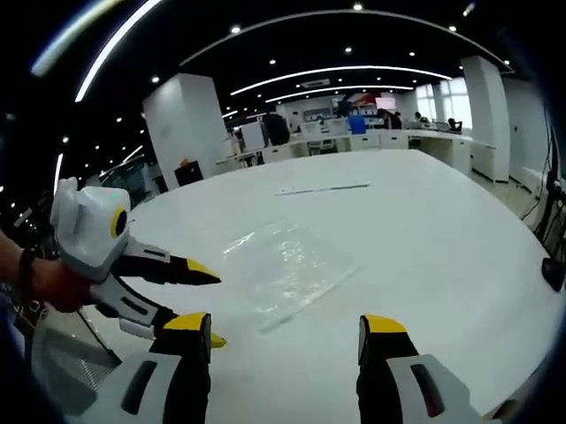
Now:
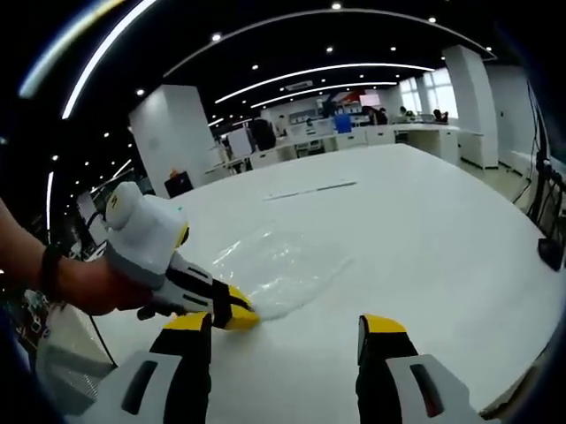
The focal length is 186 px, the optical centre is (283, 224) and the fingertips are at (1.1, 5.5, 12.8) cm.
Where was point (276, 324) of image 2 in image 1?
[281, 325]
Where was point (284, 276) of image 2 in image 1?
[292, 275]
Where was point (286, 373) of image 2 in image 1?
[287, 376]
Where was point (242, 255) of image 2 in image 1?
[254, 247]
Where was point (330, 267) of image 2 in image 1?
[338, 269]
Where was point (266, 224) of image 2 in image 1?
[277, 219]
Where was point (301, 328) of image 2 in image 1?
[305, 330]
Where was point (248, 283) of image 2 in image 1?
[257, 278]
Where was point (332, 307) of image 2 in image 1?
[338, 310]
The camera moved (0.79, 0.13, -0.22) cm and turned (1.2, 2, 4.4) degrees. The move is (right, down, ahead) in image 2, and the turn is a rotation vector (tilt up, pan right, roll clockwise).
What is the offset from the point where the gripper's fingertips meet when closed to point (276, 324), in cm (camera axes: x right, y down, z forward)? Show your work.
Match in image 1: (281, 325)
Lens distortion: small
Without the rotation = (281, 325) rotated by (-1.2, -2, -4.4) degrees = (282, 330)
Shift in x = 282 - 276 = 6 px, too small to triangulate
Depth by eye ~ 19.4 cm
Right of the camera ~ -0.8 cm
Down from the camera ~ 11.7 cm
Offset = (right, down, depth) - fingertips = (-0.8, 11.7, 19.4) - (1.1, 5.5, 12.8) = (-1.9, 6.2, 6.6) cm
Is that point where the fingertips would close? no
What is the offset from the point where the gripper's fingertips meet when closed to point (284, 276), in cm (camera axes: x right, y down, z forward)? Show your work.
Match in image 1: (292, 275)
Lens distortion: small
Without the rotation = (292, 275) rotated by (-1.2, -2, -4.4) degrees = (290, 279)
Shift in x = 290 - 284 = 6 px, too small to triangulate
Depth by eye ~ 25.3 cm
Right of the camera ~ 0.2 cm
Down from the camera ~ 7.4 cm
Offset = (right, down, depth) - fingertips = (0.2, 7.4, 25.3) - (1.1, 5.5, 12.8) = (-0.9, 1.9, 12.5) cm
Is that point where the fingertips would close? no
